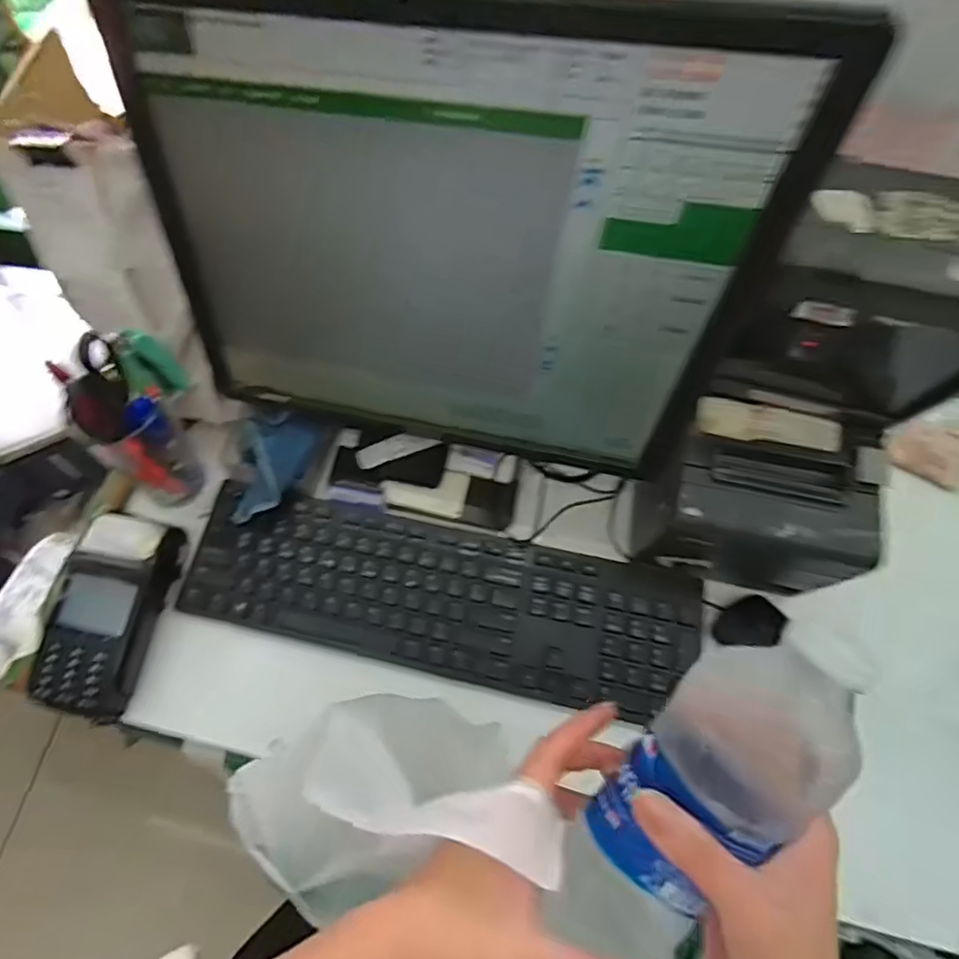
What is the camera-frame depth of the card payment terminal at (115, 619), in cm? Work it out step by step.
Edges: (140, 520), (65, 713)
True span parallel to the image plane ≈ 17.2 cm
Apparent span = √((140 - 65)² + (713 - 520)²) = 207 px
Focal length ≈ 590 px
Distance = focal length · true span / apparent span = 590 · 17.2 / 207 = 49.0 cm
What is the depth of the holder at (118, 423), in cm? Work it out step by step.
Edges: (101, 334), (166, 502)
True span parallel to the image plane ≈ 14.9 cm
Apparent span = √((166 - 101)² + (502 - 334)²) = 180 px
Distance = focal length · true span / apparent span = 590 · 14.9 / 180 = 48.8 cm
